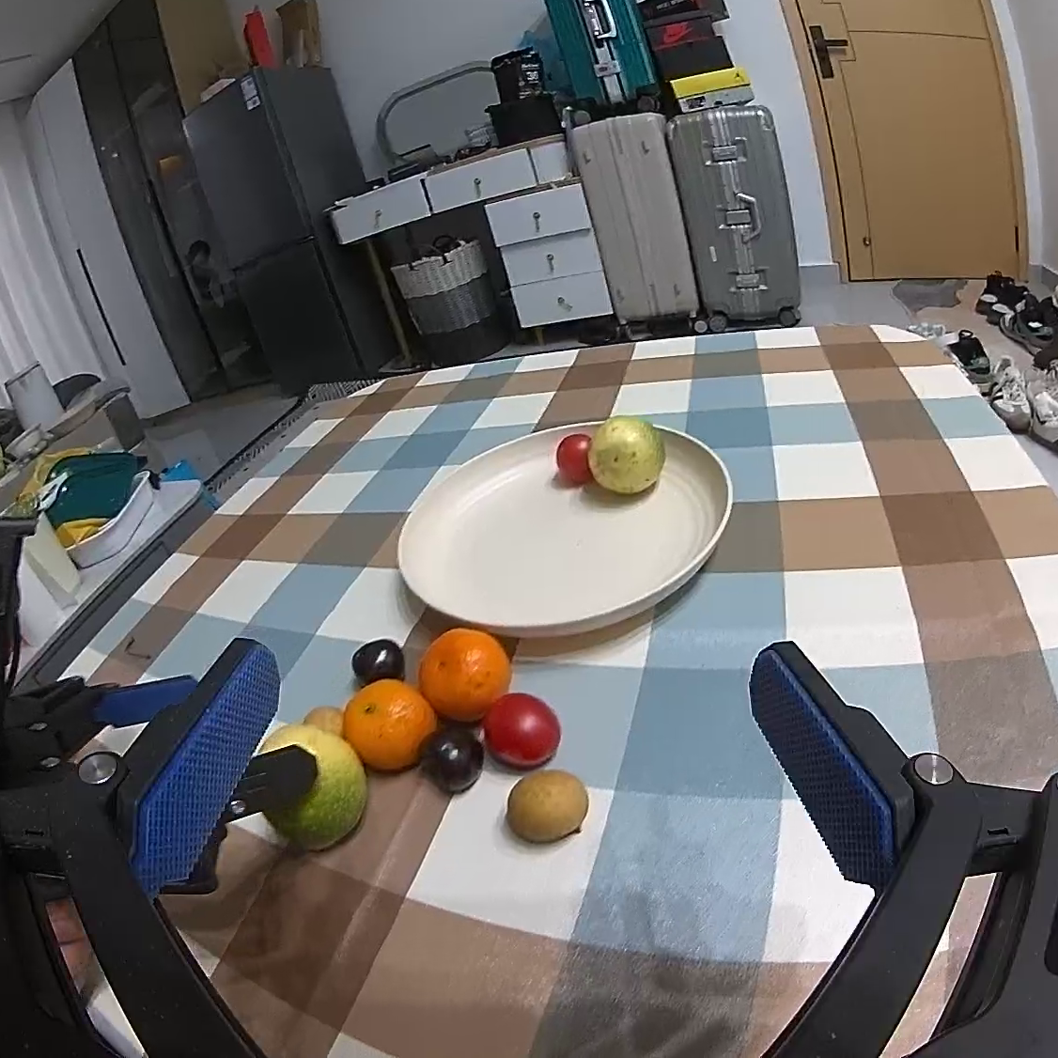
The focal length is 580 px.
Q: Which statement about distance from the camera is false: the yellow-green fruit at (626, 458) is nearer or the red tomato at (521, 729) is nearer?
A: the yellow-green fruit is nearer
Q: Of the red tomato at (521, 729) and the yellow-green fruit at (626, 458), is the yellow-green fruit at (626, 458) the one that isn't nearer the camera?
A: yes
